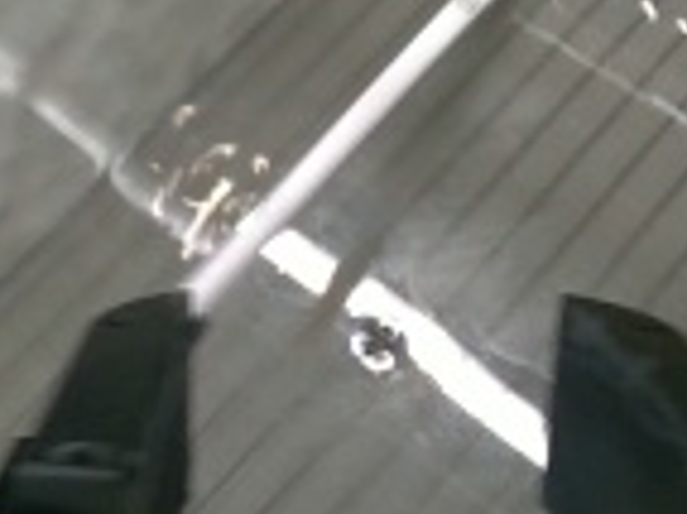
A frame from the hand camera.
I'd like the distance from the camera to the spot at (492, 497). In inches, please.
It's roughly 7.9in from the lens.
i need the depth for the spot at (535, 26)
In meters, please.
The camera is 0.243m from the spot at (535, 26).
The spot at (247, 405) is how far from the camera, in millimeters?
Somewhere near 210mm.
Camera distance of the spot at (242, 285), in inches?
Approximately 8.7in.
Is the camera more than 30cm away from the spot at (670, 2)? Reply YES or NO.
NO
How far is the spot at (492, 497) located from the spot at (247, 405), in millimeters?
Just about 51mm.
